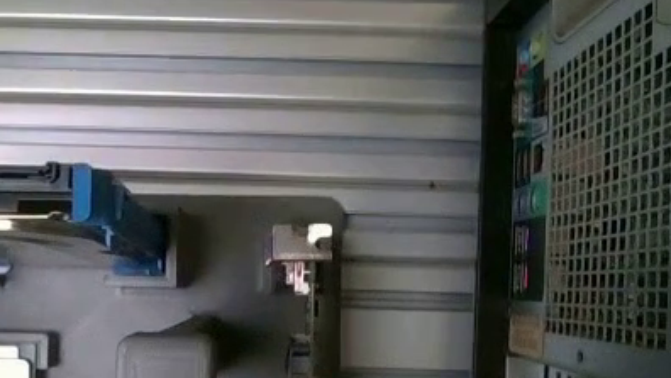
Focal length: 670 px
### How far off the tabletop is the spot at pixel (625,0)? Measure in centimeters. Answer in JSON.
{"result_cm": 11.6}

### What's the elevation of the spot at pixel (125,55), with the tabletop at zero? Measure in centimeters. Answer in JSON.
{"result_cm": 0.0}

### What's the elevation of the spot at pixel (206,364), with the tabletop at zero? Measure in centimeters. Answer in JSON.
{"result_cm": 14.6}

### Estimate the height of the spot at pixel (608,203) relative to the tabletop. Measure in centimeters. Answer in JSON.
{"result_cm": 10.8}

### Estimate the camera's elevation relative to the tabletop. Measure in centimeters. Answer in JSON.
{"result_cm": 34.3}

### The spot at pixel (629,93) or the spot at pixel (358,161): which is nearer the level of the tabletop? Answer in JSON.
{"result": "spot at pixel (358,161)"}

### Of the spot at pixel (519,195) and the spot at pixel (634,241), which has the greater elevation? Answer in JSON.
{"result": "spot at pixel (634,241)"}

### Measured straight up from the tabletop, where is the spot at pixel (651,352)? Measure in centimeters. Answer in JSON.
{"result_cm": 13.6}

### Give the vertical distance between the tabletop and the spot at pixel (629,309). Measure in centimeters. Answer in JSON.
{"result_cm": 12.3}

